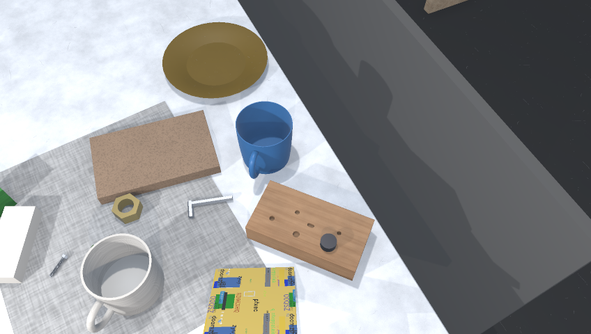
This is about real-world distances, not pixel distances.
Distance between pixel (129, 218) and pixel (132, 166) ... 9 cm
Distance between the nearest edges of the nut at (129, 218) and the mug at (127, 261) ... 5 cm
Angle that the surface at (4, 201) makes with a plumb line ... 0°
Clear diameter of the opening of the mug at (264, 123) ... 9 cm
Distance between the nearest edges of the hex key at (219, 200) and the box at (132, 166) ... 4 cm
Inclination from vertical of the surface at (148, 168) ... 90°
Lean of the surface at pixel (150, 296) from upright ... 0°
